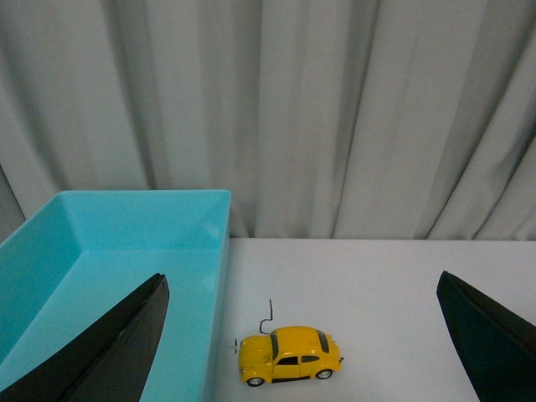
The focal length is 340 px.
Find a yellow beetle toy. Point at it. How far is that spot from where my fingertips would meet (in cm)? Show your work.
Where the fingertips would meet: at (297, 276), depth: about 10.2 cm
Yellow beetle toy: at (290, 355), depth: about 32.3 cm
Forward = object depth - fingertip depth = 32.3 - 10.2 = 22.1 cm
Right of the fingertips: about 1.3 cm
Down from the fingertips: about 12.4 cm
Total distance = sqrt(forward^2 + right^2 + down^2) = sqrt(22.1^2 + 1.3^2 + 12.4^2) = 25.4 cm
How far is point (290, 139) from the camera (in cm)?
44.4
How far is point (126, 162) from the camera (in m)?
0.459
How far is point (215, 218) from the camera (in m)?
0.483
